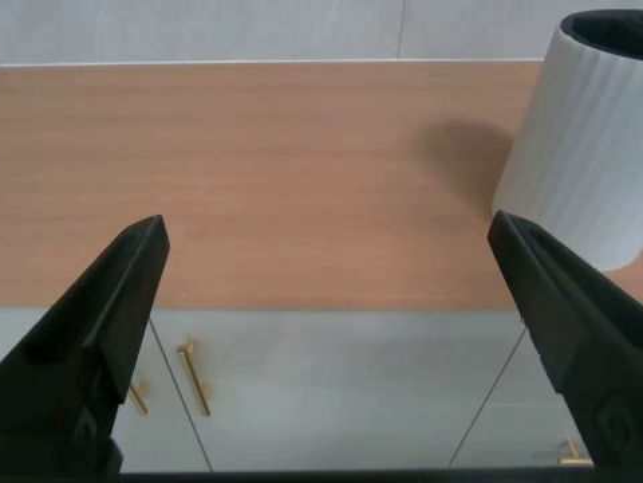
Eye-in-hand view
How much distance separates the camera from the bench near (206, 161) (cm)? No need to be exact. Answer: About 59 centimeters.
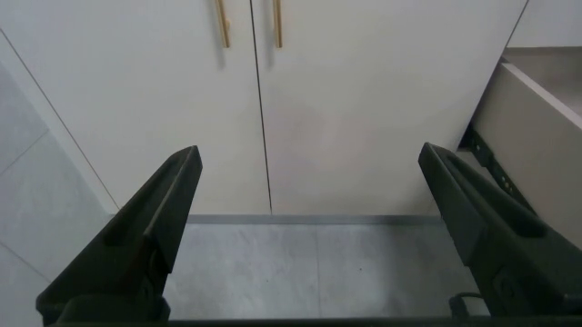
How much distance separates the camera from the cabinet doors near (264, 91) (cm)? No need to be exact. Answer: About 55 centimeters.
